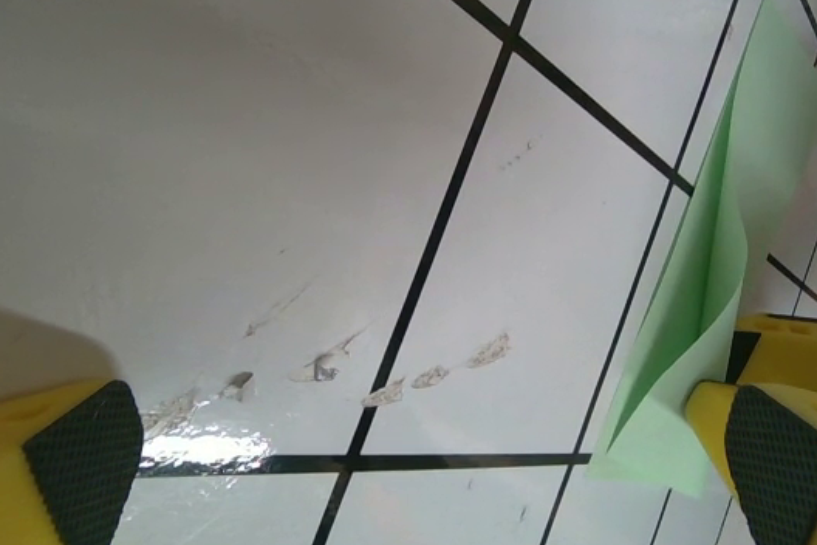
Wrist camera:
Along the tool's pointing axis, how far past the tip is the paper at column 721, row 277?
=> Around 13.1 centimeters.
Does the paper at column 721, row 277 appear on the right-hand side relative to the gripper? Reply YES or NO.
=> YES.
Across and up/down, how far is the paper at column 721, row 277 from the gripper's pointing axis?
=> Right by 11.5 centimeters, down by 6.6 centimeters.
